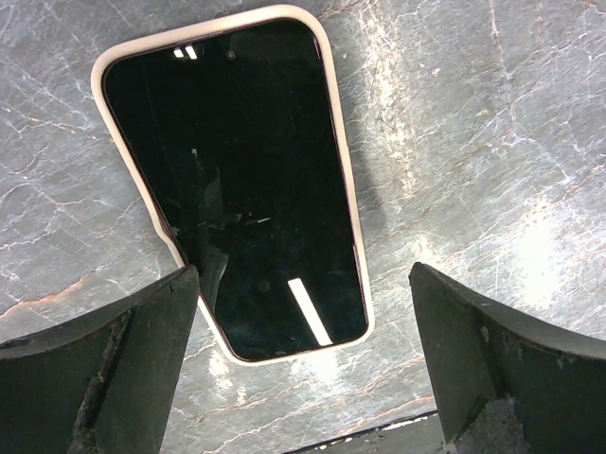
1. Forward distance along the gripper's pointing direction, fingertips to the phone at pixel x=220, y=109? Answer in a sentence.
The gripper's remaining advance to be level with the phone at pixel x=220, y=109 is 0.031 m.
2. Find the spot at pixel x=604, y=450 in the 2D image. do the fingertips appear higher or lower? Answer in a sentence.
The fingertips are higher in the 2D image.
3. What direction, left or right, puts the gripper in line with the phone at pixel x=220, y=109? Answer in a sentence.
To reach the phone at pixel x=220, y=109, the hand has to go left.
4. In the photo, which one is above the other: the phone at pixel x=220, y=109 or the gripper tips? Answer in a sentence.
In the photo, the phone at pixel x=220, y=109 is above the gripper tips.
